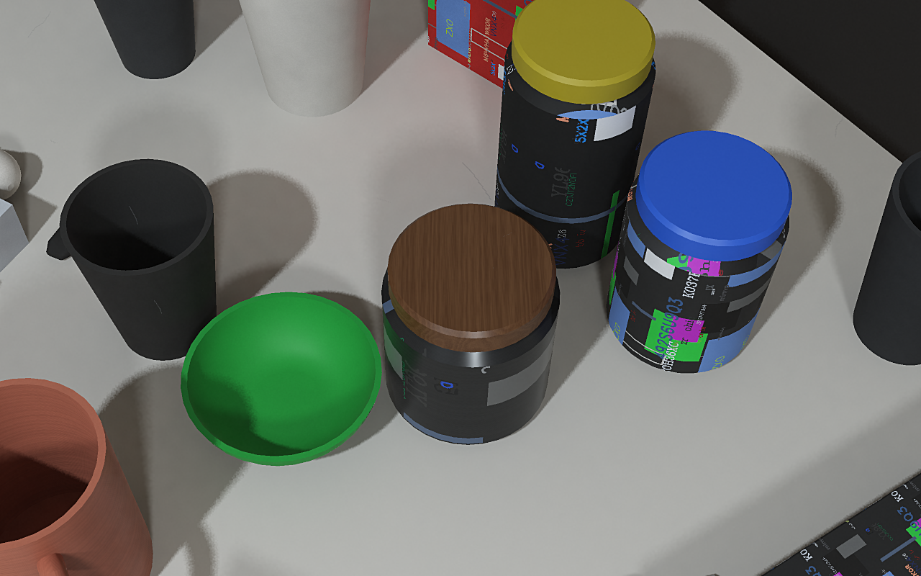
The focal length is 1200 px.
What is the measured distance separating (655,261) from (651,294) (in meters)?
0.024

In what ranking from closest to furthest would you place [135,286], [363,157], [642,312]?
1. [135,286]
2. [642,312]
3. [363,157]

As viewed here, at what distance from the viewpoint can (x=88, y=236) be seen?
0.585 meters

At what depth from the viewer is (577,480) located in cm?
58.3

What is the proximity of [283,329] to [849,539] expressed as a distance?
11.37 inches

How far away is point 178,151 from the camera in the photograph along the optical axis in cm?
70.4

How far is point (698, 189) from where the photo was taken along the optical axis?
1.808 feet

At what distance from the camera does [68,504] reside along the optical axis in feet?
1.856

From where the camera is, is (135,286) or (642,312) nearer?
(135,286)

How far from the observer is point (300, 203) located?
68.2cm

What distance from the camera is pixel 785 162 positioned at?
70.9 centimetres

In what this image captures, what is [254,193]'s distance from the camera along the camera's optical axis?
2.251 feet

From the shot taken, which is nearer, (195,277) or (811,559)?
(811,559)

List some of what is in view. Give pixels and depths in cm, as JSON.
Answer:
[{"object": "jar", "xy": [697, 250], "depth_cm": 53.9}, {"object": "bowl", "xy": [281, 378], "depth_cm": 60.9}]

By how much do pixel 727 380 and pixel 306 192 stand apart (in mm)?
256

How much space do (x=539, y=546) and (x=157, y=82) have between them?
37.4 centimetres

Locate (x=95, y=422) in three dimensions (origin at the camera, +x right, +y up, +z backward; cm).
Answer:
(-14.6, -5.4, -48.2)

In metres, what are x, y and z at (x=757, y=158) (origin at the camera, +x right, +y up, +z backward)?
(0.139, 0.061, -0.563)
